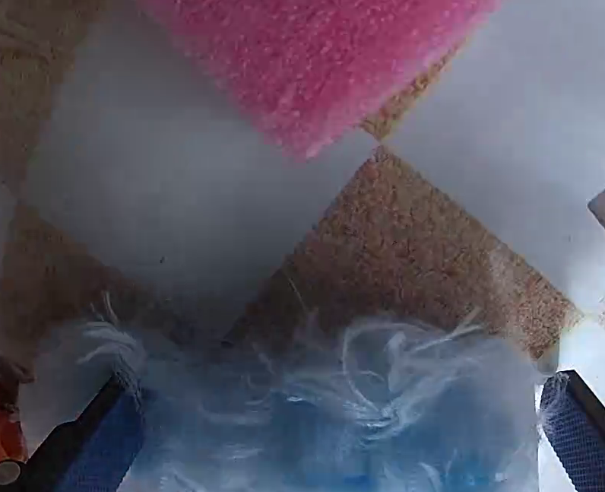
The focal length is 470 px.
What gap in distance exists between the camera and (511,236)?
3.34 inches

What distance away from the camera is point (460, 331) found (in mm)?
94

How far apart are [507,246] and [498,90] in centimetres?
3.1

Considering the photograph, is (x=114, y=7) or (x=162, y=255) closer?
(x=114, y=7)

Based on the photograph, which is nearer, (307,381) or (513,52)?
(513,52)

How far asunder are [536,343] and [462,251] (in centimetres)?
3.0

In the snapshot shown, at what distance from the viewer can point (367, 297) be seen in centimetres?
9.5

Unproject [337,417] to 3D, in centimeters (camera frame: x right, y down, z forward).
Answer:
(0.7, 3.5, 9.0)

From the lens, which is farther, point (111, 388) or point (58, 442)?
point (111, 388)

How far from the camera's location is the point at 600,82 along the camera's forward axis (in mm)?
70

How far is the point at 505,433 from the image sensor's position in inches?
3.30

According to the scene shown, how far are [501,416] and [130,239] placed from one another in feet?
0.284

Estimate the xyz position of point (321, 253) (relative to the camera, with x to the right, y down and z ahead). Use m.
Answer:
(0.004, 0.002, 0.092)

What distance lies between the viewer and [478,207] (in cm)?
8.4

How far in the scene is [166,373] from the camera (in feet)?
0.345

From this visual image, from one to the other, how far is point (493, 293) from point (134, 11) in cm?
9.1

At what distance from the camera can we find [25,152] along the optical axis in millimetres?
92

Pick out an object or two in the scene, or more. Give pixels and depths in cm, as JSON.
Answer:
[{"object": "fluffy light blue cloth", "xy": [336, 449], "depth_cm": 8.8}]
